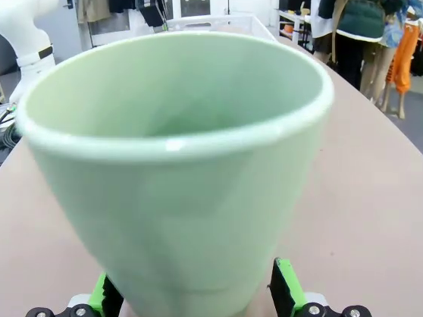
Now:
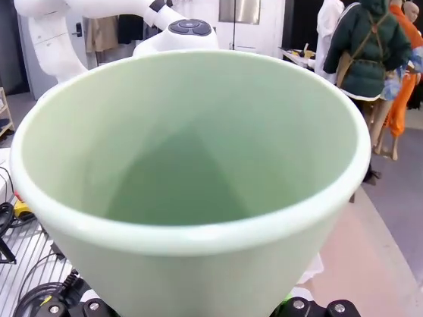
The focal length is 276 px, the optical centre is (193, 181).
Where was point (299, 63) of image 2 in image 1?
[296, 19]
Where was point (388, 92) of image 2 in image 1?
[390, 38]
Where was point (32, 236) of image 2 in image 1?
out of view
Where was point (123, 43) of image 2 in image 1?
[115, 12]
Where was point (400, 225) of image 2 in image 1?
hidden
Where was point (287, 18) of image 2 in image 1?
out of view
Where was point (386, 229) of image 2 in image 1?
hidden
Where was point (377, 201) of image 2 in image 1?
hidden
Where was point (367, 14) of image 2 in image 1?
out of view
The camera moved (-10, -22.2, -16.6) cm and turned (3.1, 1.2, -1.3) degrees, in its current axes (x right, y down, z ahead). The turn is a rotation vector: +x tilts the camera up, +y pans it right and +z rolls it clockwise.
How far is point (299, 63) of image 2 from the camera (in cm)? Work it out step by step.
Same point in image 1: (296, 19)
Lens distortion: too large to triangulate
Estimated depth ≈ 251.5 cm
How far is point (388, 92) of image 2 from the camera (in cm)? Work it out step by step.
Same point in image 1: (390, 38)
Lens distortion: too large to triangulate
Estimated depth ≈ 163.4 cm
